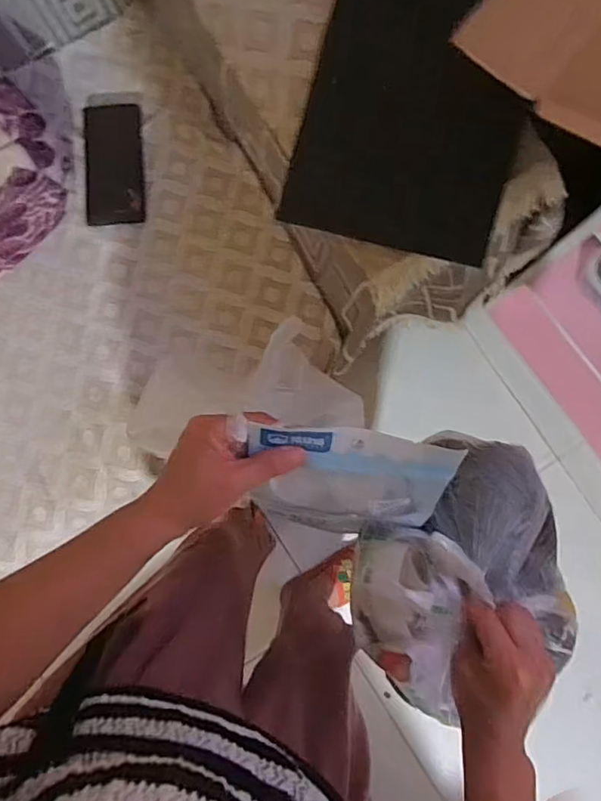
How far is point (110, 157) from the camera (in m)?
0.855
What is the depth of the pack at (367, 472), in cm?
42.0
